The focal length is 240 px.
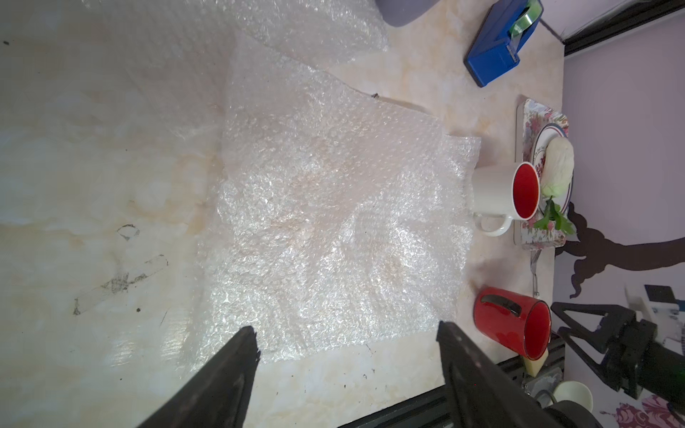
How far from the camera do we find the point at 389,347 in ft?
1.117

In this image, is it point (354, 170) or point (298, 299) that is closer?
point (298, 299)

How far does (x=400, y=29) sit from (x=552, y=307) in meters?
0.472

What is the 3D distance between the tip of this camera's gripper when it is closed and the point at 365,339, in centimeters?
25.4

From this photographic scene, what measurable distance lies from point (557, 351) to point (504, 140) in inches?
20.31

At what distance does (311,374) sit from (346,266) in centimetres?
12.5

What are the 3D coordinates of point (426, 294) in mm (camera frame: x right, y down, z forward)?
(130, 127, 374)

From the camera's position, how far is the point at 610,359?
328mm

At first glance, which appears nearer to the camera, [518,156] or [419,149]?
[419,149]

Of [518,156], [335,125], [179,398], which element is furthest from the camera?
[518,156]

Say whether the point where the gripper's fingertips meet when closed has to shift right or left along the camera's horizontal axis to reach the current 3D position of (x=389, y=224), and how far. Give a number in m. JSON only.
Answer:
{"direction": "right", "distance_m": 0.064}

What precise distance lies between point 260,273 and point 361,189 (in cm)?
15.4

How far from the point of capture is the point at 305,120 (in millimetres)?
277

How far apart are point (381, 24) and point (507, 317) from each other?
45.7cm

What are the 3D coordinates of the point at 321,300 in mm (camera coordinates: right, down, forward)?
(-26, 105, 290)

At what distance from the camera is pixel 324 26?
0.285 metres

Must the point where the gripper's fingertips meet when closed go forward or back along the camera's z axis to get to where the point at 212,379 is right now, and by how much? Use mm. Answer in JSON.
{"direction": "back", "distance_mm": 28}

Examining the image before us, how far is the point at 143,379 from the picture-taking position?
8.30 inches

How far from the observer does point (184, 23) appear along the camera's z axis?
0.722 feet

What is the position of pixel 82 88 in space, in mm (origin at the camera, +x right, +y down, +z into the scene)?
(-208, -89, 190)

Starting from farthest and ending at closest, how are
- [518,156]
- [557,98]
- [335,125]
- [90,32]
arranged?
[557,98] → [518,156] → [335,125] → [90,32]

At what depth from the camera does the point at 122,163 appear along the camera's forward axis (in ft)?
0.664

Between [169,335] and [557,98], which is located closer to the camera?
[169,335]

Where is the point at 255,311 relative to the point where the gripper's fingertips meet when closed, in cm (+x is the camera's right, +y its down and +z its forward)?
(-9.4, 5.3, 15.9)

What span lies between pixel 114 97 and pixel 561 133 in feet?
2.554

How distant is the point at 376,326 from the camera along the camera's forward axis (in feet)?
1.076

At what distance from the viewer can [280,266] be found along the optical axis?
0.265 m
